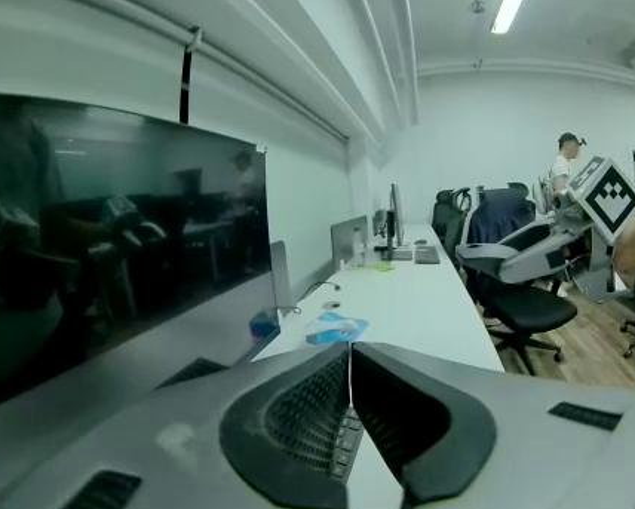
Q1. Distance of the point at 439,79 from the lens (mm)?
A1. 2211 millimetres

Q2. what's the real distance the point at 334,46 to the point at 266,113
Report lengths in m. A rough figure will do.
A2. 0.58 metres

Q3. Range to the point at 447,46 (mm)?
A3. 1966 millimetres

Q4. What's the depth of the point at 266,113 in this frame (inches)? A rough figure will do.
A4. 39 inches

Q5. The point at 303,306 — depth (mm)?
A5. 796 millimetres

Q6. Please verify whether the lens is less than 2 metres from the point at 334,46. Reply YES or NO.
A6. YES

